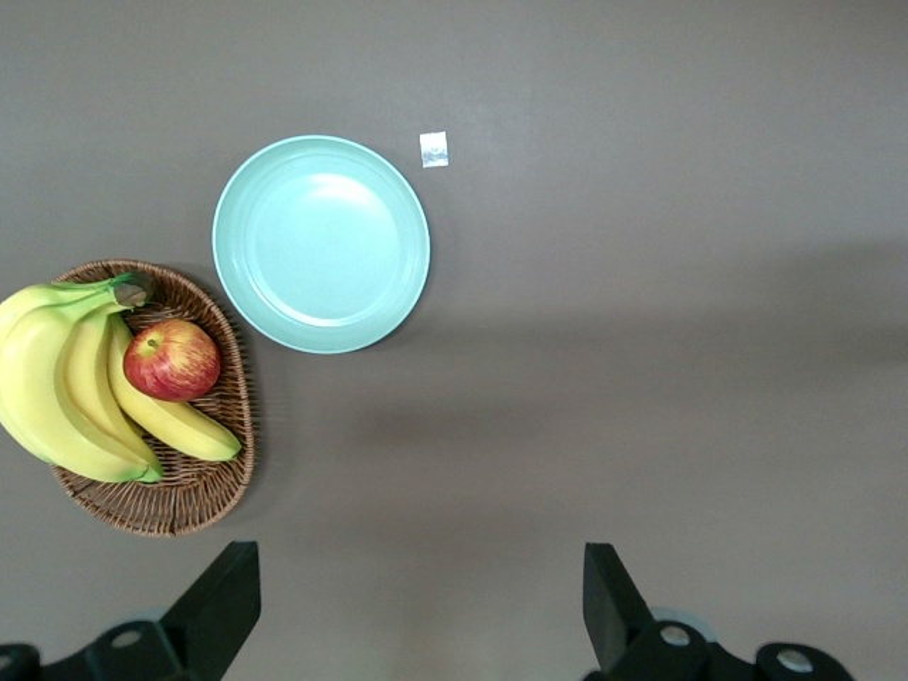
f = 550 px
Relative to the camera, the plate located at x=319, y=234 sits at a depth of 52 cm.
Side to side, the width of the plate located at x=319, y=234 is about 20 cm.
